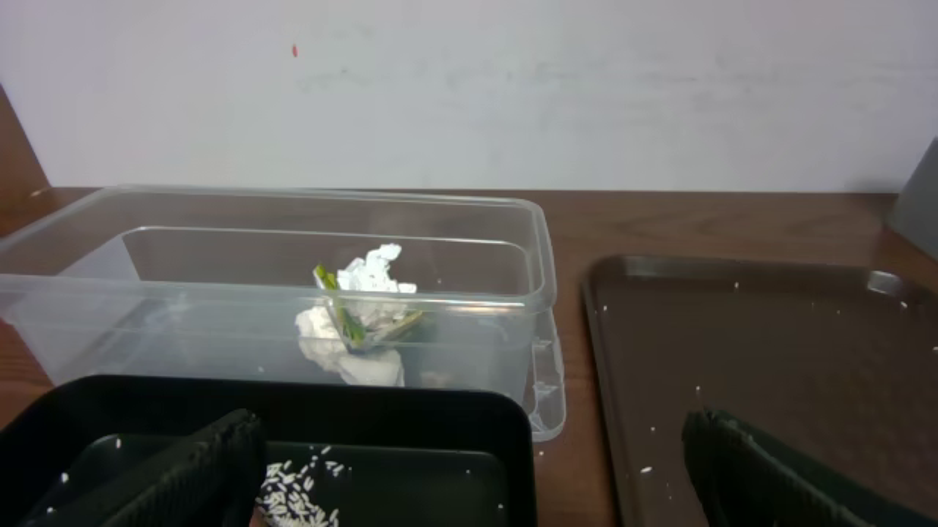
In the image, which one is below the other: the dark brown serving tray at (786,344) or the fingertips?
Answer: the fingertips
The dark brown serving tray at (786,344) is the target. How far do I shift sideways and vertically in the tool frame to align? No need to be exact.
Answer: 24 centimeters to the right, then 14 centimeters down
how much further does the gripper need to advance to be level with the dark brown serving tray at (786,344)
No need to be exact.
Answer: 23 centimeters
